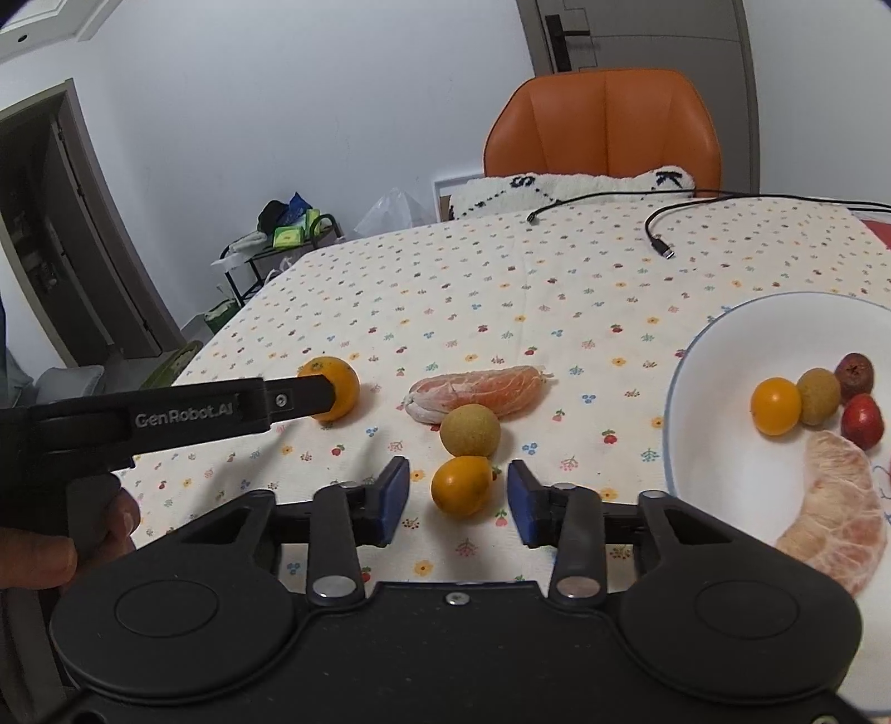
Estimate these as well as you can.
- Looking at a transparency of this image from the side where it reads correctly, is the white plate at <747, 478> to the left or right?
- right
- Right or left: which direction should I push the white plate at <747, 478> to close its gap with the photo's centre line?
- left
